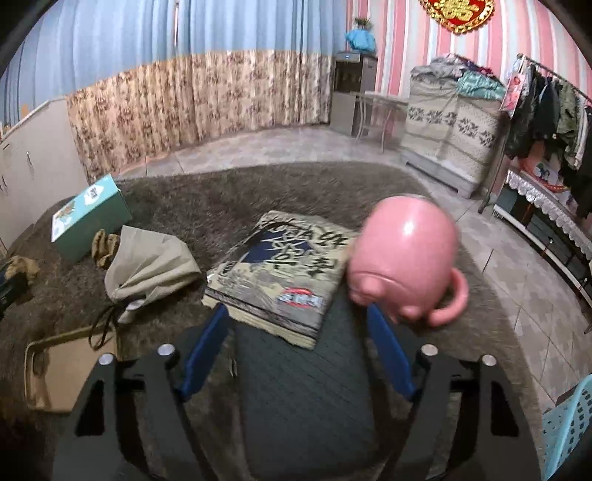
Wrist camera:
Point (419, 192) lies at roughly 0.28 metres from the camera.
The estimated depth of point (428, 129) from the camera is 1.41 metres.
The camera is separated from point (182, 143) by 1.85 metres.
The camera sees point (474, 196) at a depth of 1.45 metres.
The z-distance from the camera to point (467, 157) is 1.24 metres.
